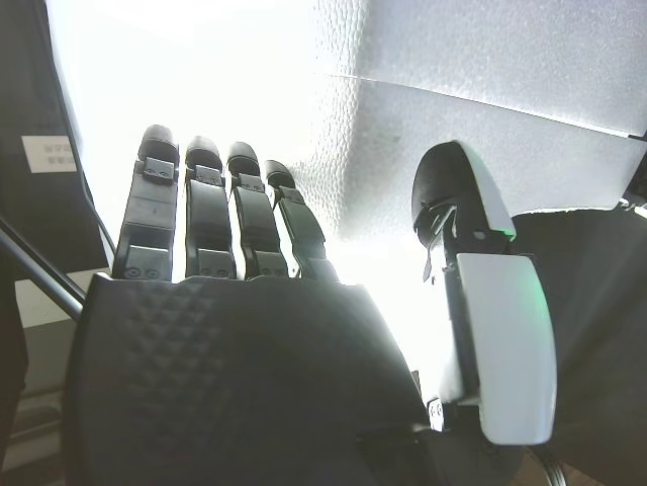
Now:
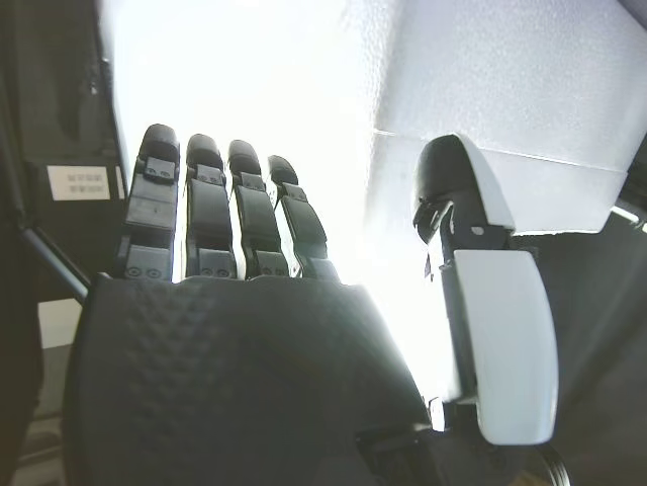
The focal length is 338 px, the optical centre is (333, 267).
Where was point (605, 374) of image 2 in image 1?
[600, 347]
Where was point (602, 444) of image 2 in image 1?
[593, 415]
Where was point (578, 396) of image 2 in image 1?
[572, 368]
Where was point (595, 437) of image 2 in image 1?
[587, 408]
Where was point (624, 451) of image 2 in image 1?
[614, 421]
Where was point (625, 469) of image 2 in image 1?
[614, 438]
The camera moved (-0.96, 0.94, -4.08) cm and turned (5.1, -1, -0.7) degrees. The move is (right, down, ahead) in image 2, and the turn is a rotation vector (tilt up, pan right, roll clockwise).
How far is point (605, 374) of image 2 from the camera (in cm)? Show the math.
In image 1: (600, 347)
Lens distortion: too large to triangulate
Depth ≈ 84.3 cm
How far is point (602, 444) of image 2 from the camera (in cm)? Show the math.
In image 1: (593, 415)
Lens distortion: too large to triangulate
Depth ≈ 88.9 cm
